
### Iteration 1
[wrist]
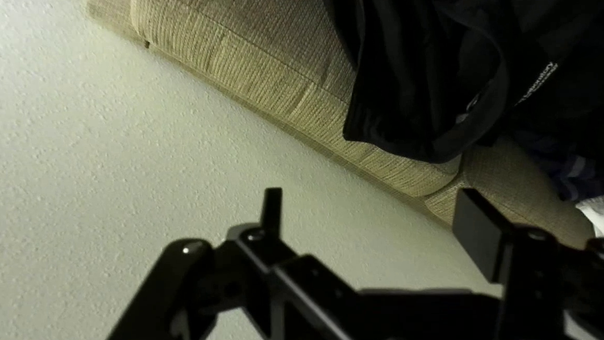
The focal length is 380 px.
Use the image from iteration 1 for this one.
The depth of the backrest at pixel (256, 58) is 52.9 cm.

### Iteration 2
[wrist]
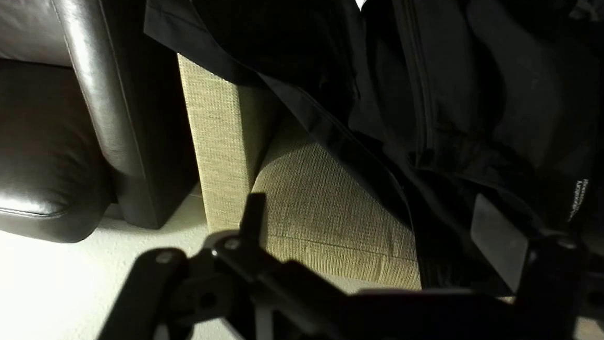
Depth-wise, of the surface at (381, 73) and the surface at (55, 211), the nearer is the surface at (381, 73).
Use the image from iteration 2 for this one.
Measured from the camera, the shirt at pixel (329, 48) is 63.5 cm away.
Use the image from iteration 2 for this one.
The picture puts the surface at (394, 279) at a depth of 68.6 cm.
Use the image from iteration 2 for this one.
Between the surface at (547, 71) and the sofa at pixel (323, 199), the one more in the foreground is the surface at (547, 71).
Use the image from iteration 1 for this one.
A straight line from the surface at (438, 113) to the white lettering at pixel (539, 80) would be 12.9 cm long.
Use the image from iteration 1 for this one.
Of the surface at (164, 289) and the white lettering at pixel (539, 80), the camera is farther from the white lettering at pixel (539, 80).
